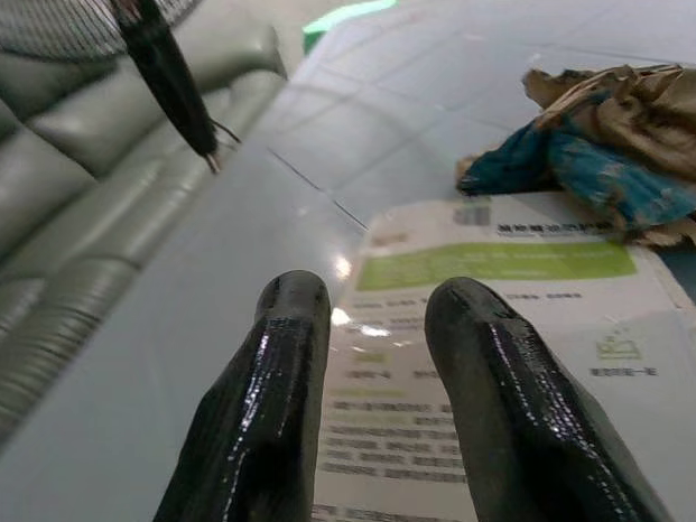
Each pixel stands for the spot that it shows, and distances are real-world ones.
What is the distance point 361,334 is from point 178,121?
588 mm

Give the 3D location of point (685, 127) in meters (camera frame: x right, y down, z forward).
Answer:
(0.128, -0.051, 0.172)

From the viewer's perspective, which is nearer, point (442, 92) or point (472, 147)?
point (472, 147)

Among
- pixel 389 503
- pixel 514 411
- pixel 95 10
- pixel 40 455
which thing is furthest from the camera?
pixel 95 10

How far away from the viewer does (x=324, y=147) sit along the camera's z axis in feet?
1.072

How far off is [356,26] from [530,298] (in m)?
0.530

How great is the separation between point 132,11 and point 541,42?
48.5cm

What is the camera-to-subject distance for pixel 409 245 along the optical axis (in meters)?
0.213

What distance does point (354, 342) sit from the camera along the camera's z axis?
0.177 metres

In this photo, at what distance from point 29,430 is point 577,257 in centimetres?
23.3

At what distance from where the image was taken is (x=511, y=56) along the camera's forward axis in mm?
363

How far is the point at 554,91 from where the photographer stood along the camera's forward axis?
0.205 metres

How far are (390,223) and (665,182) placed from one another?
0.116 metres

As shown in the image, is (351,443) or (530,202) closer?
(351,443)

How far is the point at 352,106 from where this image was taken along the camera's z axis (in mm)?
372

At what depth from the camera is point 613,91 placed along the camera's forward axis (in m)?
0.186

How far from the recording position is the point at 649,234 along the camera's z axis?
6.47 inches

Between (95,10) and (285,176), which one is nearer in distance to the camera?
(285,176)

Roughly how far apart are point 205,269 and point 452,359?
0.184 metres

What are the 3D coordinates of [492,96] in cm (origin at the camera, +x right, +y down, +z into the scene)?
(10.1, -11.4, 31.5)

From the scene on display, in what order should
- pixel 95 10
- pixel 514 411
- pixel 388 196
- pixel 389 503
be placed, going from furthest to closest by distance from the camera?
pixel 95 10
pixel 388 196
pixel 389 503
pixel 514 411

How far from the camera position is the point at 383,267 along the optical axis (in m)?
0.206

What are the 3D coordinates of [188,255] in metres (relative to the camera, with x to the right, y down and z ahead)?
(-0.092, -0.003, 0.263)
